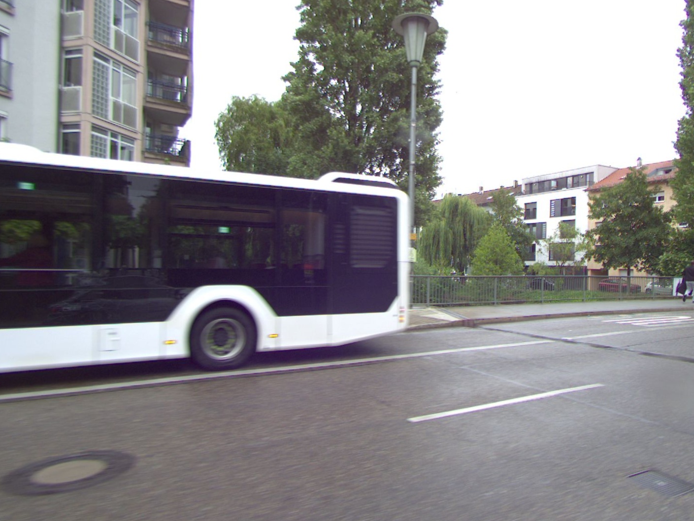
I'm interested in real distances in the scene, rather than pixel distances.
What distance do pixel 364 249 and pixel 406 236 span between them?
987 millimetres

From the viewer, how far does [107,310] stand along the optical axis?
6729 mm

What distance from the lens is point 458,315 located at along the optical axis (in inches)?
503

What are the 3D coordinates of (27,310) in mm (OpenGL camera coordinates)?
(-3937, -594, -6343)

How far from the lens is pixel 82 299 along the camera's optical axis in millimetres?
6595

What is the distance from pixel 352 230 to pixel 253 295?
198cm

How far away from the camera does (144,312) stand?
692cm

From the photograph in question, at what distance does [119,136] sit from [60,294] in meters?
17.2

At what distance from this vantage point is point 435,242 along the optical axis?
6296 cm

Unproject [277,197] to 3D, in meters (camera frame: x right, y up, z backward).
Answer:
(-1.09, 0.96, -7.80)

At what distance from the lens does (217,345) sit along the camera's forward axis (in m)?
7.32

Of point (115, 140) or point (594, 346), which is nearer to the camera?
point (594, 346)

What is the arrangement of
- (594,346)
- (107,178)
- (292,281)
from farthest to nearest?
(594,346) > (292,281) > (107,178)

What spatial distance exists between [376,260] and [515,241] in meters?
50.7

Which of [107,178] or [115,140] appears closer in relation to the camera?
[107,178]

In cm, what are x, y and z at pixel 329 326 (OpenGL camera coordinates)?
(-27, -105, -811)

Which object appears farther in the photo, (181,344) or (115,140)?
(115,140)

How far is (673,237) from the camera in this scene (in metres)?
37.3

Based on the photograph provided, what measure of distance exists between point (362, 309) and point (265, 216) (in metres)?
2.86

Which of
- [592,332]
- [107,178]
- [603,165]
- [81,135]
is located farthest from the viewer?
[603,165]

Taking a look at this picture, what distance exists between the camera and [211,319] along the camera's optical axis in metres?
7.27

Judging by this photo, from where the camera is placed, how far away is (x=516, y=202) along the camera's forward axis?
5733 cm

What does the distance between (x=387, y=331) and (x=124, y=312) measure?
4144 mm
